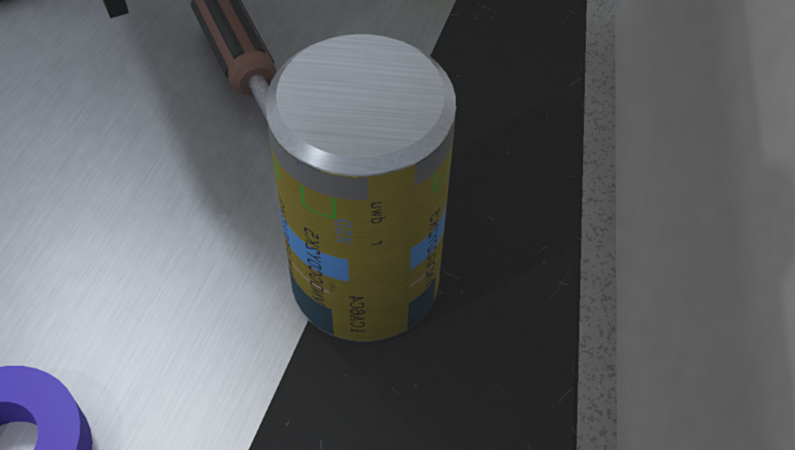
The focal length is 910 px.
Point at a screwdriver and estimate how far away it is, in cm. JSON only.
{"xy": [236, 46], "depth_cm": 46.3}
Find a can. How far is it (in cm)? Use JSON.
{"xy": [362, 181], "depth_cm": 30.0}
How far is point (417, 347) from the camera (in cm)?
39.4
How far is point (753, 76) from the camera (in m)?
0.83
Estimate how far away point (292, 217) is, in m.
0.34
